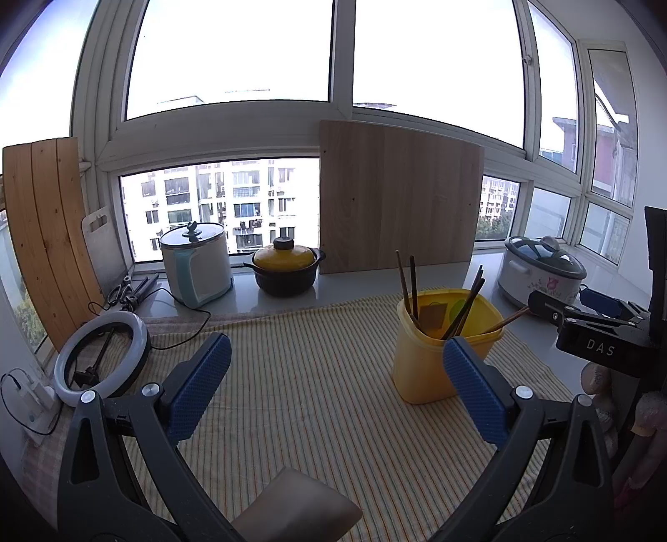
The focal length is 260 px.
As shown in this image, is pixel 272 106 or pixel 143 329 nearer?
pixel 143 329

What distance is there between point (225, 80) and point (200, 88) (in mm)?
72

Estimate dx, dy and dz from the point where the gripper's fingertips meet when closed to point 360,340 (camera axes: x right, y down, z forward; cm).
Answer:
(4.9, 10.8, 33.6)

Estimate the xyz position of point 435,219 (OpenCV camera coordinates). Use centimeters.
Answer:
(31.6, -13.9, 75.1)

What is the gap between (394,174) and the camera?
2.182ft

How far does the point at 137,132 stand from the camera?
46.0 cm

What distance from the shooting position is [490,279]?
72.6 cm

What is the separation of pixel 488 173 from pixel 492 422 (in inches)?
40.10

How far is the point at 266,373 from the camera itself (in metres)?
0.38

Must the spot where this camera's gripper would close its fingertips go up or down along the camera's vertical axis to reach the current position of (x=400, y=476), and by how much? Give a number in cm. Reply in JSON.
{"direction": "down", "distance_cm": 22.2}

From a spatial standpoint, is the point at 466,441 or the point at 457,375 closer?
the point at 457,375

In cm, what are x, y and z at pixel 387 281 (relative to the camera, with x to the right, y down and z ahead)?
(14.4, 4.8, 69.0)

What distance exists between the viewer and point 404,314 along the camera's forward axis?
0.31m

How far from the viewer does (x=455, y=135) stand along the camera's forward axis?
750 mm

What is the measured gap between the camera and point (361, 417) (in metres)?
0.31

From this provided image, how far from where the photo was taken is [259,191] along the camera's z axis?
69.0 centimetres

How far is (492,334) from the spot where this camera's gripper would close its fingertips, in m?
0.24

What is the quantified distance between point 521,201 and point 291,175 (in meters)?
1.04

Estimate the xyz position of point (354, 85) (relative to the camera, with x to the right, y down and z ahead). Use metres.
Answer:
(0.061, -0.528, 0.626)

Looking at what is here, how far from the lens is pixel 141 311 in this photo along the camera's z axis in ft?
1.58

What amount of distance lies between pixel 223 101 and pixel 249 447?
734 mm

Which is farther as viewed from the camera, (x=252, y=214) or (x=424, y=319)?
(x=252, y=214)

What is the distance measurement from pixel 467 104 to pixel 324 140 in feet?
2.03

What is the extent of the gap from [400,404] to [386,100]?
79.3 centimetres

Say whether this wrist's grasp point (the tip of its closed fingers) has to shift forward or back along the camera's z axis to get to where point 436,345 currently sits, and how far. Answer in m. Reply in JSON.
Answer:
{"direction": "forward", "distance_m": 0.131}

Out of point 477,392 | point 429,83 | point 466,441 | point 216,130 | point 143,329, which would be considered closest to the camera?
point 477,392

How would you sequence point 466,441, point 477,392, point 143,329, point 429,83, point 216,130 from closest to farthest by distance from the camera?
point 477,392 < point 466,441 < point 143,329 < point 216,130 < point 429,83
